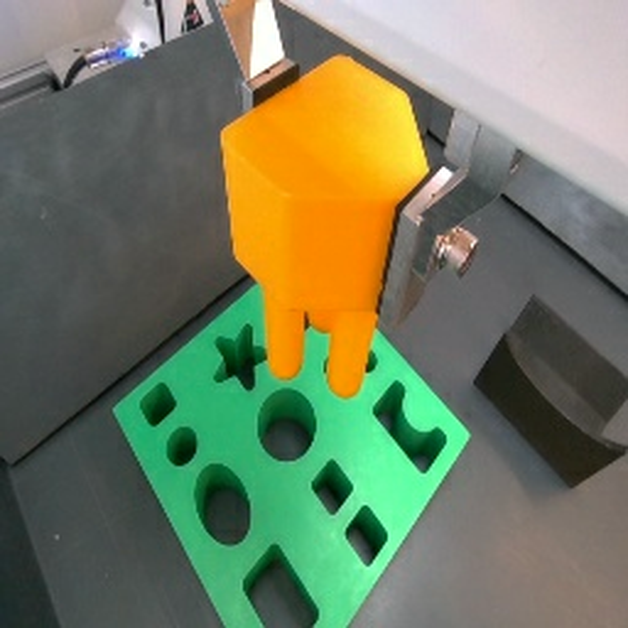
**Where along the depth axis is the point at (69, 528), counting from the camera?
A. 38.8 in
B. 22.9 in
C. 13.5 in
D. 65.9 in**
C

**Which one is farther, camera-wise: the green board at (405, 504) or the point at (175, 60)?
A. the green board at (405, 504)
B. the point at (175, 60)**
B

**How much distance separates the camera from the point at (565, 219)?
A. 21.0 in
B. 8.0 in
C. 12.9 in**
A

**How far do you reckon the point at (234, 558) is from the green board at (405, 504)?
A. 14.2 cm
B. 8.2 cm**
A

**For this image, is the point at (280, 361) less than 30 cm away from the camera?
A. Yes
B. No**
A

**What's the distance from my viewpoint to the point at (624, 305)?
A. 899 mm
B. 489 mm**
B

